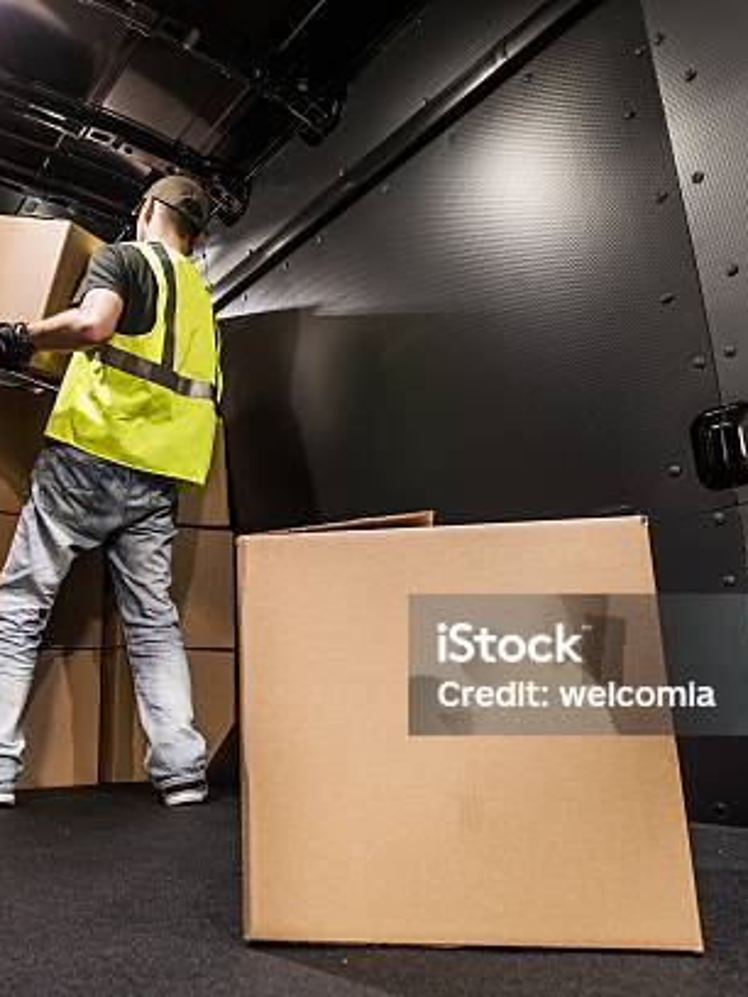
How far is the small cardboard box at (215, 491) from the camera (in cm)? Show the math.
Edge pixels: (219, 426), (218, 528)
Actual size ≈ 34.4 cm
Apparent size = √((219 - 218)² + (528 - 426)²) = 102 px
Focal length ≈ 760 px
Distance from the camera = focal length × actual size / apparent size = 760 × 34.4 / 102 = 256.3 cm
